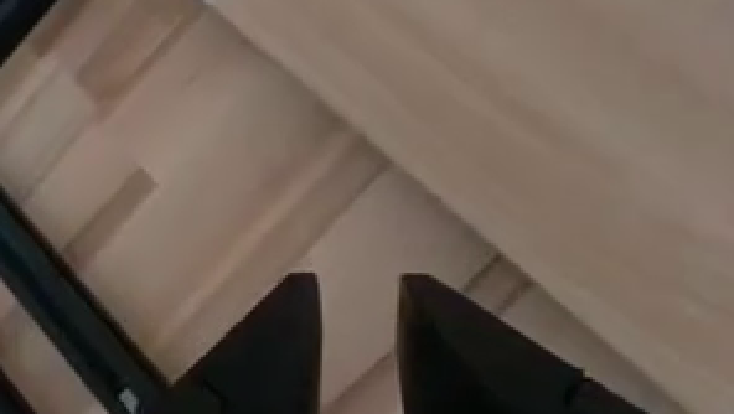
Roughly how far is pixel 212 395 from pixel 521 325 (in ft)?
0.79

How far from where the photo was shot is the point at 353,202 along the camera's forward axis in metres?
0.32

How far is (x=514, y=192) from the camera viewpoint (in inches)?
10.47

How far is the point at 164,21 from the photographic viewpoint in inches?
13.97

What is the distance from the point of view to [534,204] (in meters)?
0.26

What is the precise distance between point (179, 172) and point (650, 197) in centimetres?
18.8

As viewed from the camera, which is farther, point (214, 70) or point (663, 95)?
point (214, 70)

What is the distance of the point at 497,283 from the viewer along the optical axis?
0.30 m

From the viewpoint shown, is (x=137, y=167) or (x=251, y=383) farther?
(x=137, y=167)

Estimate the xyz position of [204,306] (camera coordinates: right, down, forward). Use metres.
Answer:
(-0.068, 0.041, 0.328)

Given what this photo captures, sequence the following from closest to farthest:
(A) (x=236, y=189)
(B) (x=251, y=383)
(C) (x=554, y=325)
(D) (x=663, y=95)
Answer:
(B) (x=251, y=383) < (D) (x=663, y=95) < (C) (x=554, y=325) < (A) (x=236, y=189)

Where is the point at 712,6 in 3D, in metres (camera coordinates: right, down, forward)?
(0.109, -0.064, 0.263)

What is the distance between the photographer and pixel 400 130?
10.92 inches

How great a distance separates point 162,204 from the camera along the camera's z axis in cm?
33.9

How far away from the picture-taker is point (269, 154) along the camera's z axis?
0.33m

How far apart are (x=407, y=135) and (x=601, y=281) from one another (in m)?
0.08

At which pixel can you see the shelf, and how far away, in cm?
(680,50), 26.3 cm

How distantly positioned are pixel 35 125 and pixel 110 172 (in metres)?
0.05
